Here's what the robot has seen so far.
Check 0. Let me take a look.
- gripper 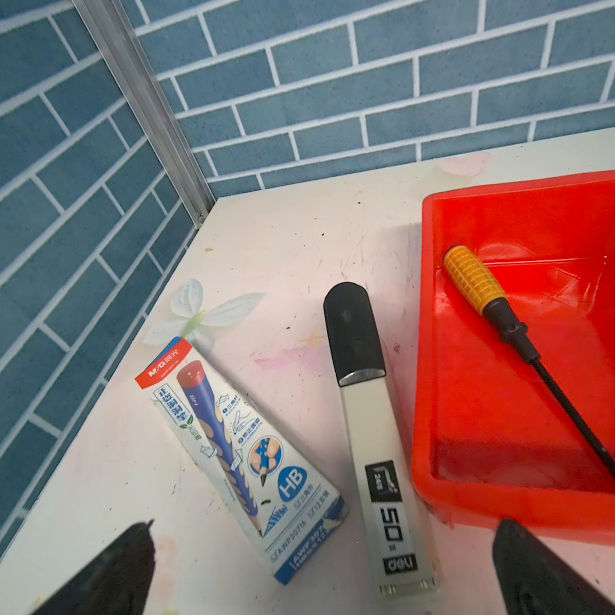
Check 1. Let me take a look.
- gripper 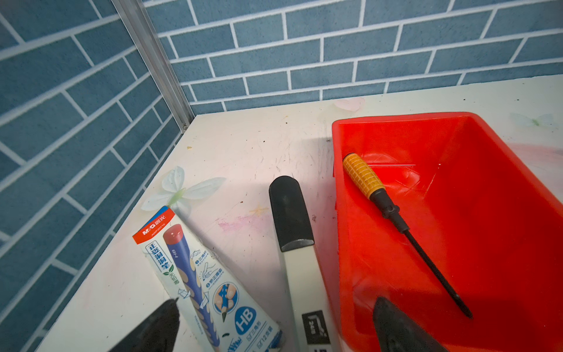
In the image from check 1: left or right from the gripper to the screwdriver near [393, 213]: right
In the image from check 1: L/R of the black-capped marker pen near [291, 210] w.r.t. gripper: right
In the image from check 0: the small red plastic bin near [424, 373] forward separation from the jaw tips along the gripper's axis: 7cm
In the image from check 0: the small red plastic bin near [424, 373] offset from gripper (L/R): right 5cm
